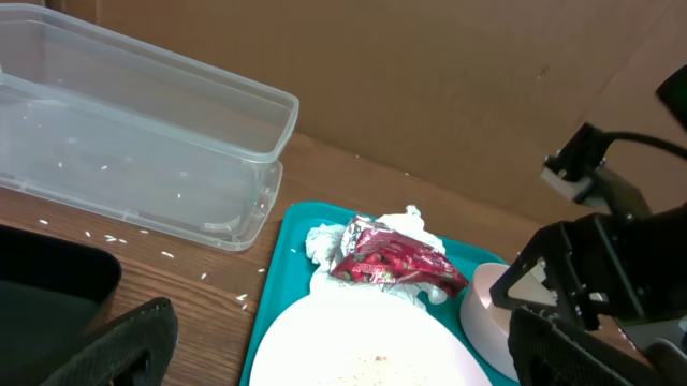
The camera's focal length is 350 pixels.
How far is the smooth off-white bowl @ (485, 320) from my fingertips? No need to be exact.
roughly 0.25 meters

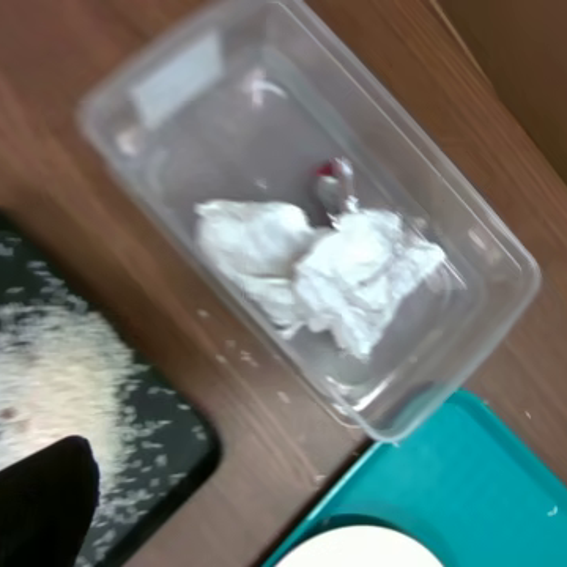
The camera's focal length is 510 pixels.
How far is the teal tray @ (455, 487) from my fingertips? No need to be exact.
roughly 0.41 meters

